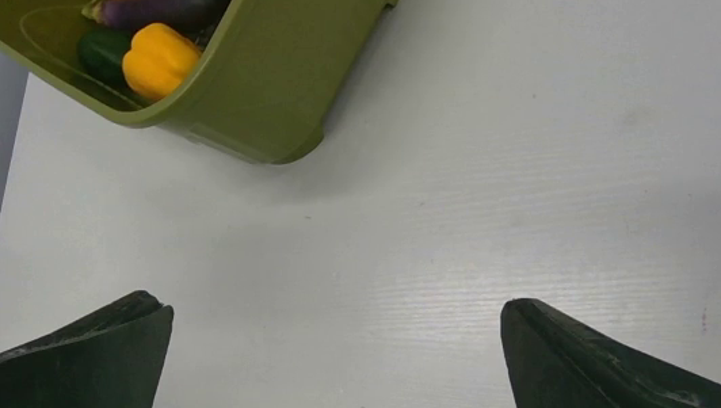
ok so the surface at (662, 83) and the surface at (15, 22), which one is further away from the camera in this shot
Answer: surface at (15, 22)
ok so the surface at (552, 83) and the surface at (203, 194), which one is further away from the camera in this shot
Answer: surface at (203, 194)
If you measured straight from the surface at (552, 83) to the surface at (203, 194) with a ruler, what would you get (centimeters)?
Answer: 34.3
